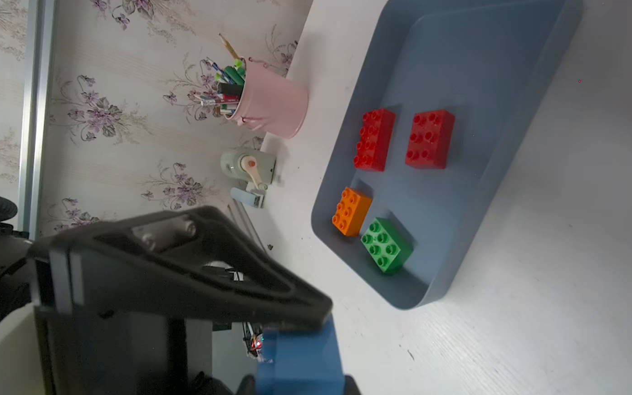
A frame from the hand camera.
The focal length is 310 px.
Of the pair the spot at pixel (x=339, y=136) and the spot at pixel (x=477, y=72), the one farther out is the spot at pixel (x=339, y=136).
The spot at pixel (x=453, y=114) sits 31 cm from the camera.
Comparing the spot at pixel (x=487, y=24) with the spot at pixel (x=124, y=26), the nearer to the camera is the spot at pixel (x=487, y=24).
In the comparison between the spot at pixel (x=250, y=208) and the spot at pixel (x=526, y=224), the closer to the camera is the spot at pixel (x=526, y=224).
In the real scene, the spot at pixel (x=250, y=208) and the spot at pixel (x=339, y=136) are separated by 33 cm, point to point.
